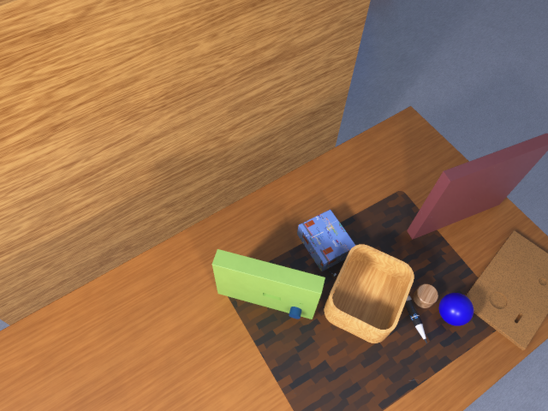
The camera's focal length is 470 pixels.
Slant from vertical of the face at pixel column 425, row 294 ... 89 degrees
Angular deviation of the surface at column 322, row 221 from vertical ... 90 degrees
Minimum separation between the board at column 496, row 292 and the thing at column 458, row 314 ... 9 mm
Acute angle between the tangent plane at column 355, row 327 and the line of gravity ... 0 degrees
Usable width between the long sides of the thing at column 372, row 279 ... 108 mm
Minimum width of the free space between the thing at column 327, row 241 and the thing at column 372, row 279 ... 5 mm
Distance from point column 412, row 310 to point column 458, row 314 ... 77 mm
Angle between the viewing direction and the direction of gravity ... 30 degrees
